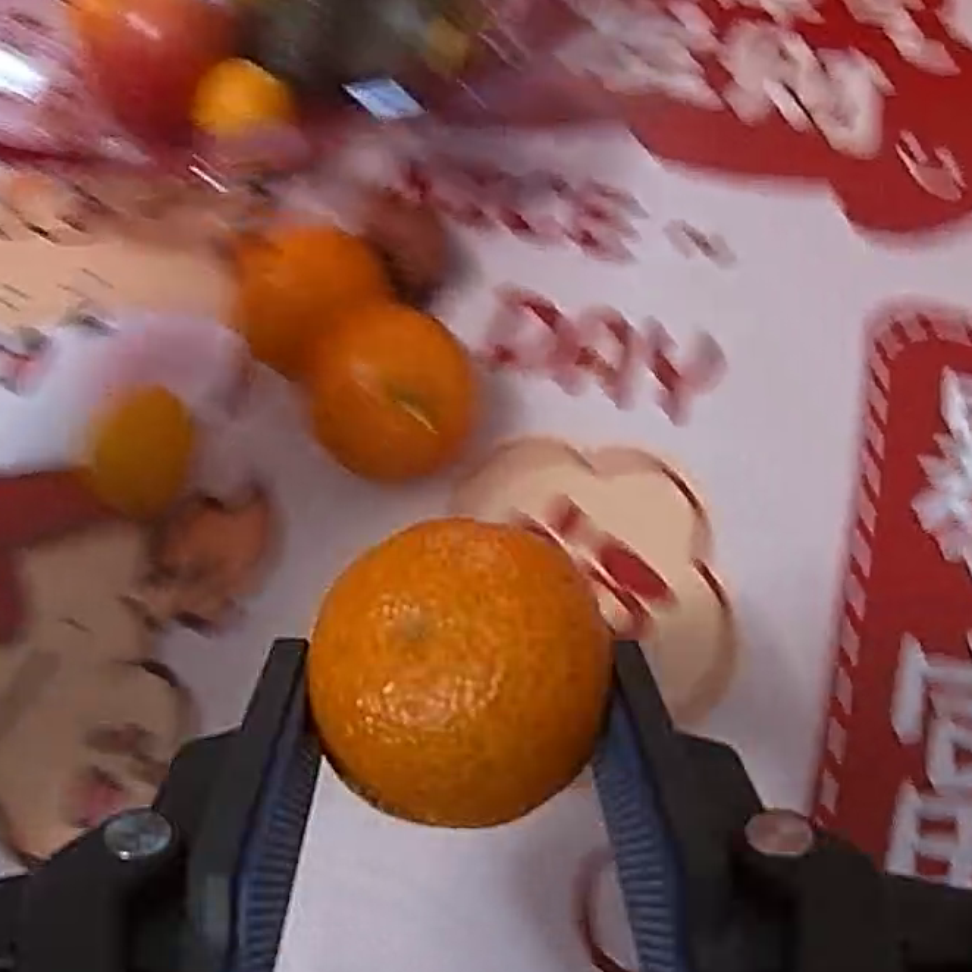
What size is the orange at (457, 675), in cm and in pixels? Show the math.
True size ~ 3.8 cm
Edges: (435, 823), (480, 522)
Size in pixels = sqrt((480 - 435)**2 + (823 - 522)**2) = 304 px
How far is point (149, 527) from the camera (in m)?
0.242
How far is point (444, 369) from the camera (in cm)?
22.4
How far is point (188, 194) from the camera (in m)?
0.322
